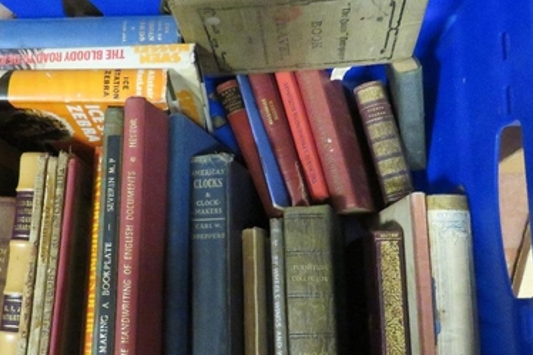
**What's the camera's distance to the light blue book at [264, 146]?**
About 57.9 cm from the camera.

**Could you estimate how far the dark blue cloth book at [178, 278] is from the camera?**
I'd estimate 49.9 cm.

